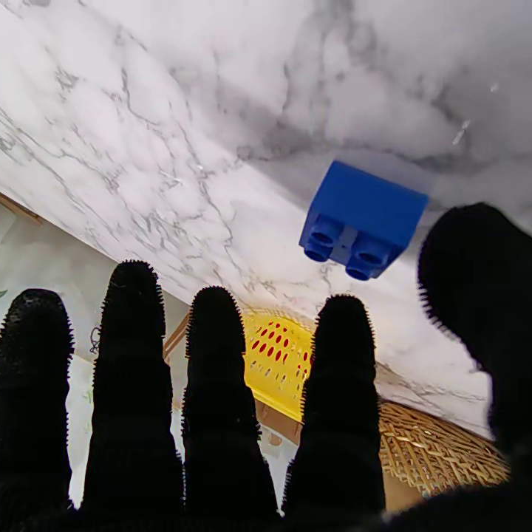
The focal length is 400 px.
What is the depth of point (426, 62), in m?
0.086
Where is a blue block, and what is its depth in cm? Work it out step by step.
Position in the image: (366, 211)
Opposite edges: (312, 201), (407, 244)
Span in the image = sqrt((407 - 312)^2 + (244 - 201)^2) = 104 px
True span: about 3.1 cm
Distance = focal length * true span / span in the image = 400 * 3.1 / 104 = 11.9 cm
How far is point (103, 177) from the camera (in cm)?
26.4
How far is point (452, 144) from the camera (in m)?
0.102
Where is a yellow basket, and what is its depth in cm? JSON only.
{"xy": [277, 355], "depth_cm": 33.0}
